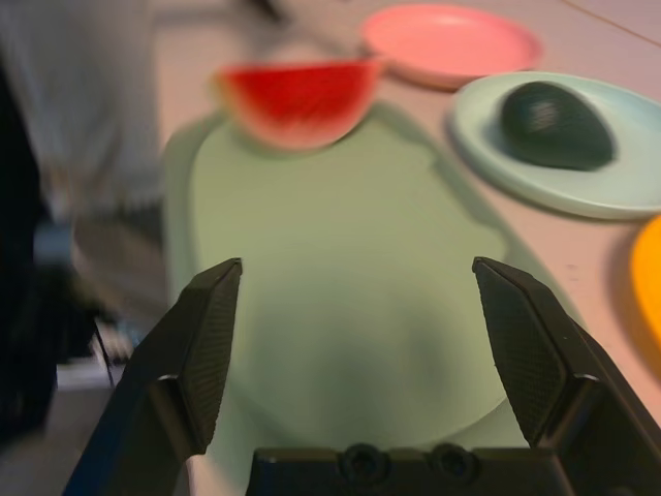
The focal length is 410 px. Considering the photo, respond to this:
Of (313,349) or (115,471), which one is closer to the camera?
(115,471)

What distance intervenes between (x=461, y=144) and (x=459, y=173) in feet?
0.12

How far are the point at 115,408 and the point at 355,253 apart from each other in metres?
0.20

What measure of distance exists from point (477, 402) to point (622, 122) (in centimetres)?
30.0

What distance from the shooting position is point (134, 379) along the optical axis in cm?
7.7

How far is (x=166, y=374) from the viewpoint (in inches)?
3.07

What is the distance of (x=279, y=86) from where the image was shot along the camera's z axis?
299 millimetres

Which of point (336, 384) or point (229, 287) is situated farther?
point (336, 384)

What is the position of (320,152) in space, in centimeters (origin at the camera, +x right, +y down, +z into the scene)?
(-0.3, -7.7, 33.1)

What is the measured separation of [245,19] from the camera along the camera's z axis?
535 mm

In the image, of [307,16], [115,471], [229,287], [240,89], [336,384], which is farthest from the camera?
[307,16]

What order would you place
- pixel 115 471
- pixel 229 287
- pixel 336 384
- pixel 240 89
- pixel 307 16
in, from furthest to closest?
pixel 307 16 → pixel 240 89 → pixel 336 384 → pixel 229 287 → pixel 115 471

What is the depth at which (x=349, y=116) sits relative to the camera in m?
0.32

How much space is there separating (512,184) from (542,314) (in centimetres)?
23.1

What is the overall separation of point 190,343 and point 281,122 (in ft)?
0.82

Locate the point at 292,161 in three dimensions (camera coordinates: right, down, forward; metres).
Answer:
(-0.025, -0.068, 0.321)

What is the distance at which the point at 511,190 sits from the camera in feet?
0.99

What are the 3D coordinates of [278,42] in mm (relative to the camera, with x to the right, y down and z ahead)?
(-56, -246, 486)

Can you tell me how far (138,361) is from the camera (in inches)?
3.21

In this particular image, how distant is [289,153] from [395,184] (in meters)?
0.09

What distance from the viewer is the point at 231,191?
29.5 centimetres

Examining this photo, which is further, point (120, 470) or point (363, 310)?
point (363, 310)

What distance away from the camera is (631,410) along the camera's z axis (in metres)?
0.07
